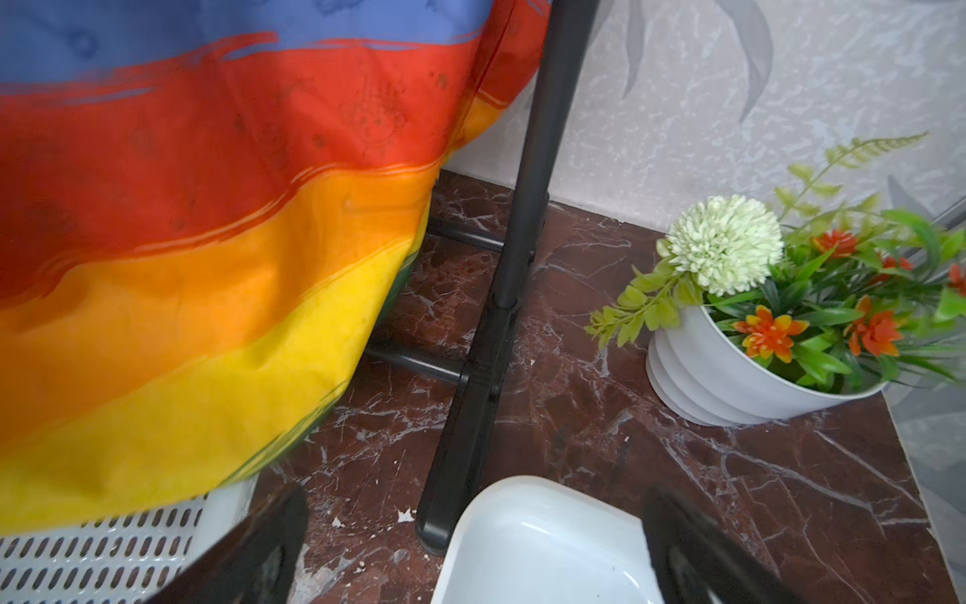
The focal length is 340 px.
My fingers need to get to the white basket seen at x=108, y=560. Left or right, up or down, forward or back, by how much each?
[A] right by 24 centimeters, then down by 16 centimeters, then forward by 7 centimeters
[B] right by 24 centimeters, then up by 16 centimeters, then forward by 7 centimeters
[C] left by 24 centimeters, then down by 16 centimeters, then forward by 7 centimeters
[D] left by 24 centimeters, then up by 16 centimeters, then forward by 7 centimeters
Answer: C
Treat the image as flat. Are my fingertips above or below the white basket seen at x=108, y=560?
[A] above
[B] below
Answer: A
